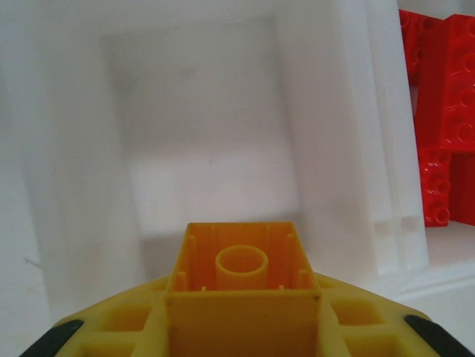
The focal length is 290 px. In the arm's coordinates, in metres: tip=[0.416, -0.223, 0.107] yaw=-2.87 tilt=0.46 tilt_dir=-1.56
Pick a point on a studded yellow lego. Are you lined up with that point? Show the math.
Studded yellow lego: at (280, 299)
Going straight down, the gripper lands at: (242, 286)
Error right in the image ≈ 0.005 m
Error up in the image ≈ 0.007 m (as if seen from straight overhead; perspective puts the point's pixel below the landing spot)
Image right, in the arm's axes = (cos(yaw), sin(yaw)) = (cos(-2.87), sin(-2.87)) = (-0.963, -0.268)
Image up, in the arm's axes = (-sin(yaw), cos(yaw)) = (0.268, -0.963)
Move = error right × image right + error up × image up = 0.005 × (-0.963, -0.268) + 0.007 × (0.268, -0.963) = (-0.003, -0.008) m
Goal = tip + move = (0.416, -0.223) + (-0.003, -0.008) = (0.413, -0.231) m
Length of the move = √((-0.003)² + (-0.008)²) = 0.009 m
Lined up (within 0.02 m)? 0.009 < 0.02, so yes
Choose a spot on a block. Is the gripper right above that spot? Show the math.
Block: at (444, 120)
Going straight down, the gripper lands at: (242, 286)
Error right in the image ≈ 0.112 m
Error up in the image ≈ 0.062 m
Image right, in the arm's axes = (cos(yaw), sin(yaw)) = (cos(-2.87), sin(-2.87)) = (-0.963, -0.268)
Image up, in the arm's axes = (-sin(yaw), cos(yaw)) = (0.268, -0.963)
Move = error right × image right + error up × image up = 0.112 × (-0.963, -0.268) + 0.062 × (0.268, -0.963) = (-0.091, -0.090) m
Goal = tip + move = (0.416, -0.223) + (-0.091, -0.090) = (0.325, -0.313) m
Length of the move = √((-0.091)² + (-0.090)²) = 0.128 m
Lined up (within 0.02 m)? 0.128 ≥ 0.02, so no
